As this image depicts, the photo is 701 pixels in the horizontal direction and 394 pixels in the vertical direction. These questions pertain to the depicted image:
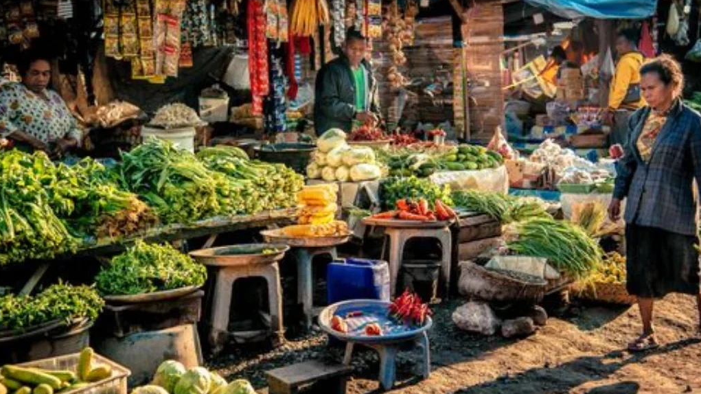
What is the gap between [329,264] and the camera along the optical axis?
583 centimetres

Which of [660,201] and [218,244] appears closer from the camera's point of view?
[660,201]

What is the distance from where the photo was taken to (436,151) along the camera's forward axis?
9110mm

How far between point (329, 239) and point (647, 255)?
2344 millimetres

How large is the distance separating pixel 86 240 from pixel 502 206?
3856mm

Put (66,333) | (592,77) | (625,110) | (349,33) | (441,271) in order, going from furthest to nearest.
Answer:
(592,77)
(625,110)
(349,33)
(441,271)
(66,333)

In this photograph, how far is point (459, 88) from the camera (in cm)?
1226

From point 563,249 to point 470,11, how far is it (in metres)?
7.04

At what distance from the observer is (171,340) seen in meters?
5.09

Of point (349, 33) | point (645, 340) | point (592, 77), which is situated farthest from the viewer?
point (592, 77)

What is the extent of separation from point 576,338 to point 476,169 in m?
2.79

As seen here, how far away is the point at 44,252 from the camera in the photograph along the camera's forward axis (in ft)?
16.5

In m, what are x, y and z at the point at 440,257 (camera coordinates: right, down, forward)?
(0.82, 0.55, 7.31)

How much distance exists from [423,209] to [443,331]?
114cm

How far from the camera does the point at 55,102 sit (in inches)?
298

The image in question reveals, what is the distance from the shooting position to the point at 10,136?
707 cm

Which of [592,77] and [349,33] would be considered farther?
[592,77]

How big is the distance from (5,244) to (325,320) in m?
1.98

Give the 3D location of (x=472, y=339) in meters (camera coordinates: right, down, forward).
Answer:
(0.93, 1.09, 6.12)

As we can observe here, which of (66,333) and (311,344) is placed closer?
(66,333)

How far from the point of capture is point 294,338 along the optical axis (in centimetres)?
609

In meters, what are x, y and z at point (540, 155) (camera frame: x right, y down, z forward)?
(2.52, -0.55, 10.57)

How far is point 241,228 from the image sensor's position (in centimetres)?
624
